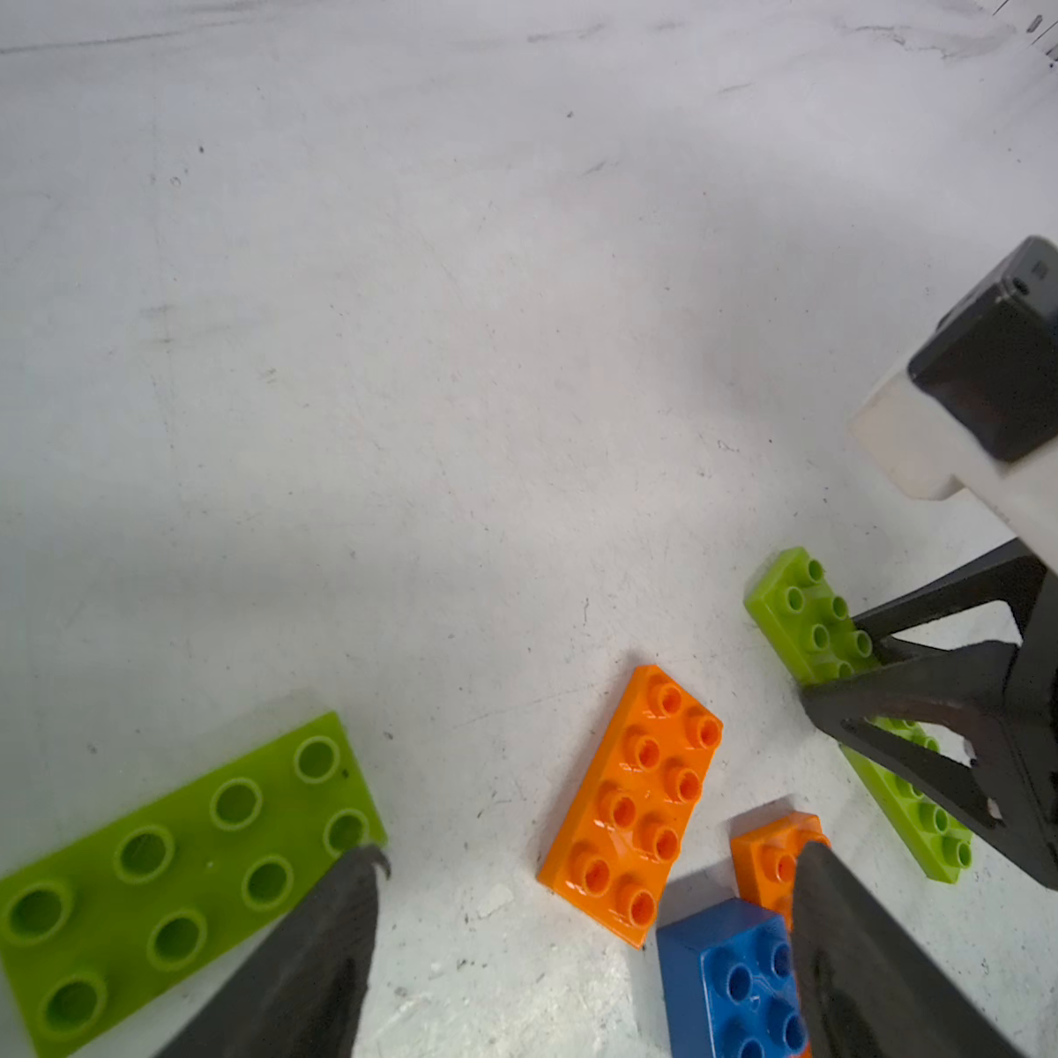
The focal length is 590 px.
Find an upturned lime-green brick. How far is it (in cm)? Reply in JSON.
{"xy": [182, 879], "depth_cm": 11.3}
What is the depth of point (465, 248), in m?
0.191
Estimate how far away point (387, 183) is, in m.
0.183
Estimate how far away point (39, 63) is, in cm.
14.4
